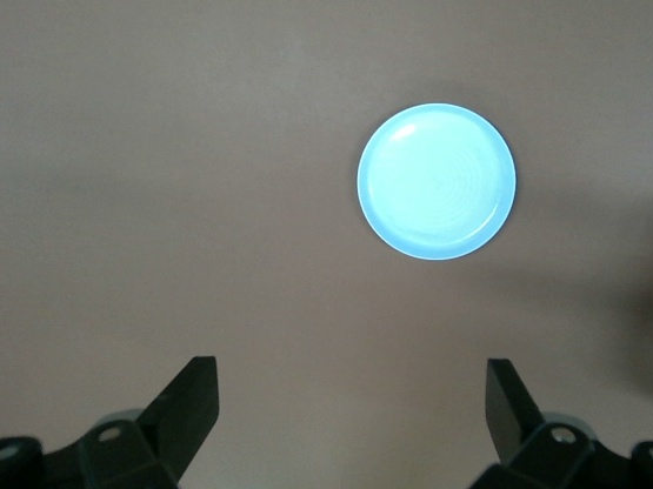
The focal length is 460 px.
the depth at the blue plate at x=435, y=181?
0.548 metres
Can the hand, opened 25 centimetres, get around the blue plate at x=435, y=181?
yes
